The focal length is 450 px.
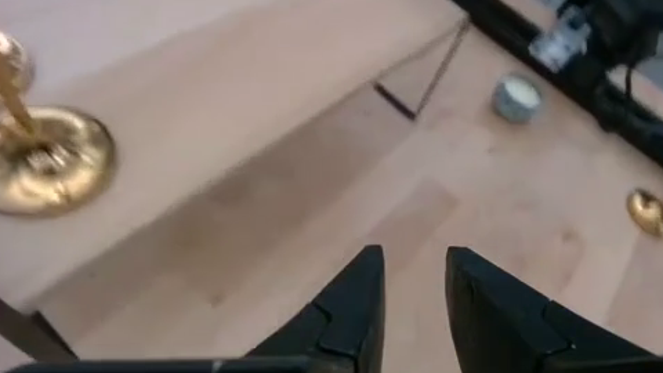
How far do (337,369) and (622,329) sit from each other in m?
0.51

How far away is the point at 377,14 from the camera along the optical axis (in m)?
0.38

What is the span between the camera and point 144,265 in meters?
0.38

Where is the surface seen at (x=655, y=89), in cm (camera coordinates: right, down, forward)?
(52.3, -15.7, 67.3)

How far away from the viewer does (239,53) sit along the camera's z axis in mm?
319

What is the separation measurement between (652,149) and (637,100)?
0.317 feet

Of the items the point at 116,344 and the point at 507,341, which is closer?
the point at 507,341

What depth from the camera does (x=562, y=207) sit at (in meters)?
0.51

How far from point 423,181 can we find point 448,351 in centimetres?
17.7

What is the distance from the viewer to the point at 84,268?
0.23 m

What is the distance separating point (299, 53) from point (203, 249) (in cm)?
18.5

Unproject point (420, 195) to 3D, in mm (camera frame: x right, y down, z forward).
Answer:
(96, 10, 472)

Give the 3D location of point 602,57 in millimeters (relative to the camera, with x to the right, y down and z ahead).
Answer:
(377, -179, 585)

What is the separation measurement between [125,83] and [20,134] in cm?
6.4

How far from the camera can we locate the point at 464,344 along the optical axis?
88mm

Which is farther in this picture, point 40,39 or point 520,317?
point 40,39

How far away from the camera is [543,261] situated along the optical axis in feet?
1.51

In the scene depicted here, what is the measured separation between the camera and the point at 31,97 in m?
0.27

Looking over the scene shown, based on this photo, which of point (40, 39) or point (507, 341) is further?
point (40, 39)

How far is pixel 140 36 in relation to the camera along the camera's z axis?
307 millimetres

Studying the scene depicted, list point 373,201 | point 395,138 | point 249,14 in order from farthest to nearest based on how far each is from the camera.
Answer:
1. point 395,138
2. point 373,201
3. point 249,14

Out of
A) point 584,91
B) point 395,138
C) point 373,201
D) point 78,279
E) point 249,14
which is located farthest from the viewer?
point 584,91

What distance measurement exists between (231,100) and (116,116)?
0.07 metres
